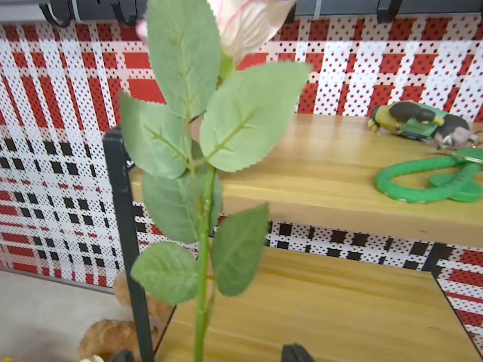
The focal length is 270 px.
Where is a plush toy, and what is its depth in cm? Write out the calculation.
Location: (415, 121)
Opposite edges: (422, 141), (431, 107)
Size in pixels = √((431 - 422)² + (141 - 107)²) = 35 px
Actual size ≈ 2.4 cm
Distance from the camera = focal length × actual size / size in pixels = 270 × 2.4 / 35 = 18.5 cm
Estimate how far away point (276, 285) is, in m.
0.323
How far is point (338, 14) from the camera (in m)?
0.251
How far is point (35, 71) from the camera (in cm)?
39.3
